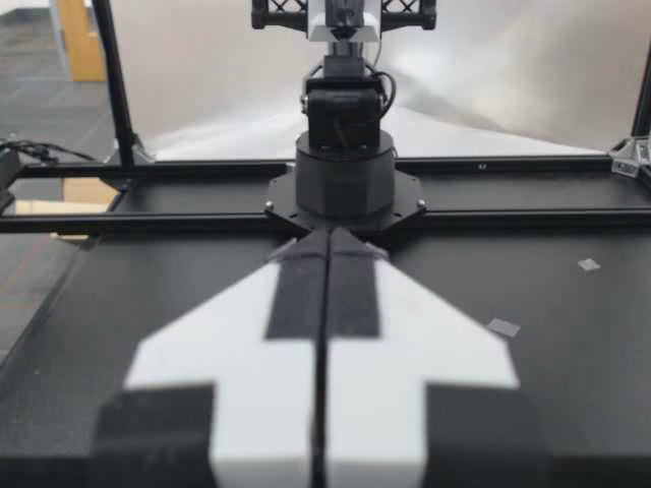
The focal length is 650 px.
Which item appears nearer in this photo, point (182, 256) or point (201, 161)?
point (182, 256)

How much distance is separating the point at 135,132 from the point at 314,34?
1.716 feet

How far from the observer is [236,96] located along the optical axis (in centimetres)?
108.6

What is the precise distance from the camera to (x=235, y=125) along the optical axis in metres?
1.11

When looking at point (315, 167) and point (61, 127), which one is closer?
point (315, 167)

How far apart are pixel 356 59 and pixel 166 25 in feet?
1.48

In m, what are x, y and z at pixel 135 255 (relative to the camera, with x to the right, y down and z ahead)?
(-0.226, 0.003, 0.784)

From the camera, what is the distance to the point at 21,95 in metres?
3.31

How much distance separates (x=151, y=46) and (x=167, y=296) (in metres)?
0.50

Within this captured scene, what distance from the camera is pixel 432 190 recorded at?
3.066 ft

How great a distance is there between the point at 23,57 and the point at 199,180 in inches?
141.67

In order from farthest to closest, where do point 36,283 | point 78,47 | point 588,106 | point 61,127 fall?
point 78,47
point 61,127
point 588,106
point 36,283

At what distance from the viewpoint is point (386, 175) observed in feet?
2.53

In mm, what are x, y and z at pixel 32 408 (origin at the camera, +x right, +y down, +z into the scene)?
(-249, 133, 554)

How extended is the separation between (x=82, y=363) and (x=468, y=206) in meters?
0.53

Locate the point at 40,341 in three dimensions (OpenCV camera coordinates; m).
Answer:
(-0.278, 0.086, 0.637)

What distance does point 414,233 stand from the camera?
816 millimetres

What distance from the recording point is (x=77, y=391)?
0.57 metres

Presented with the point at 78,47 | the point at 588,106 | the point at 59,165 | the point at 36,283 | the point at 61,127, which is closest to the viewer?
the point at 36,283

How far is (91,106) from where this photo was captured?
3.13 meters

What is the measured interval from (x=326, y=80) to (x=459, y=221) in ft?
0.83

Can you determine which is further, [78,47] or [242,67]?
[78,47]

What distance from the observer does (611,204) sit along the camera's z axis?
34.66 inches
